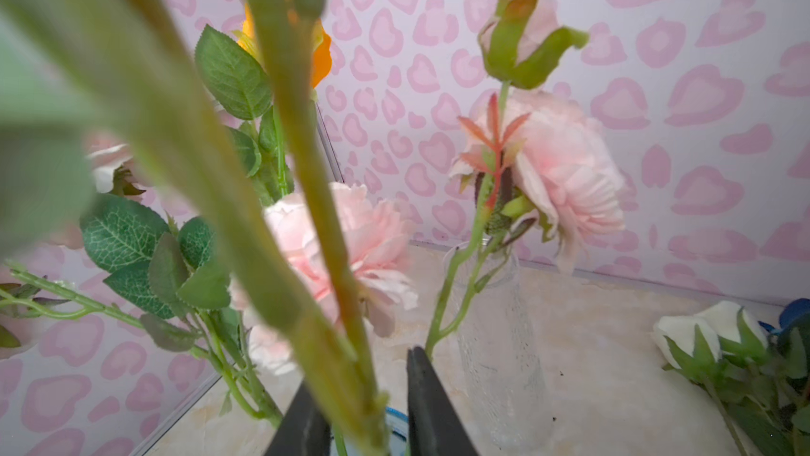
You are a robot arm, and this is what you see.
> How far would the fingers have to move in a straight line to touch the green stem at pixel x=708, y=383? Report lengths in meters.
My estimate: 0.414 m.
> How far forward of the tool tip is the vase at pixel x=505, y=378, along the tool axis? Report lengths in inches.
Roughly 4.9 in ahead of the tips.
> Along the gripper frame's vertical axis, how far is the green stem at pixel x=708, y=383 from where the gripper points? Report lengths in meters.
The up/down offset of the green stem at pixel x=708, y=383 from the tool axis, in the end effector's frame, is 0.212 m down.
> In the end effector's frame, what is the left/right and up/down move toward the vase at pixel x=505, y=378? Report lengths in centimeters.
The alignment correction needed for the vase at pixel x=505, y=378 in the gripper frame is 12.9 cm to the right and 19.4 cm down.
